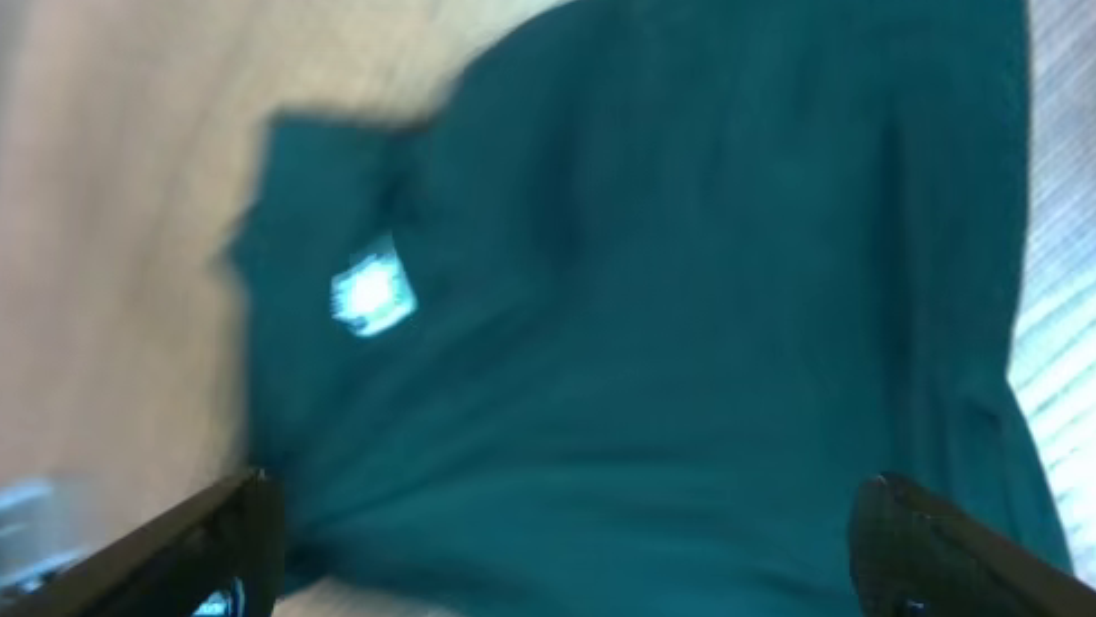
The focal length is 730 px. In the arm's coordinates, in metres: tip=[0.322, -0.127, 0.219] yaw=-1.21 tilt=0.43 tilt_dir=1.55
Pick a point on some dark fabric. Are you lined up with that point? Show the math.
Dark fabric: at (698, 207)
Going straight down, the gripper lands at: (782, 194)
Error right in the image ≈ -0.033 m
Error up in the image ≈ -0.008 m
Image right, in the arm's axes = (cos(yaw), sin(yaw)) = (cos(-1.21), sin(-1.21)) = (0.353, -0.936)
Image up, in the arm's axes = (-sin(yaw), cos(yaw)) = (0.936, 0.353)
Move = error right * image right + error up * image up = -0.033 * (0.353, -0.936) + (-0.008) * (0.936, 0.353) = (-0.019, 0.028) m
New position = tip + move = (0.322, -0.127) + (-0.019, 0.028) = (0.303, -0.099) m
Length of the move = sqrt((-0.019)^2 + 0.028^2) = 0.034 m
Lined up (within 0.02 m)? 0.034 >= 0.02, so no
